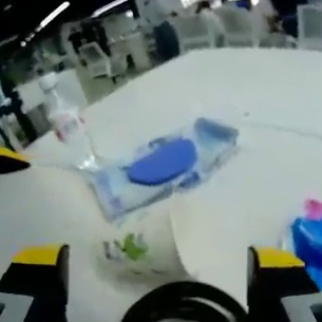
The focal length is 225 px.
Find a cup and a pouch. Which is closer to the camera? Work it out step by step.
Cup: pixel (147, 247), depth: about 16.0 cm
Pouch: pixel (166, 165), depth: about 31.2 cm
Compare the depths: 16.0 < 31.2
Answer: cup
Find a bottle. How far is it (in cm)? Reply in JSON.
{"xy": [65, 118], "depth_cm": 33.8}
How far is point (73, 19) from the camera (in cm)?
447.8
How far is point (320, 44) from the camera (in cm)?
137.1
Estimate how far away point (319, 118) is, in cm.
30.6
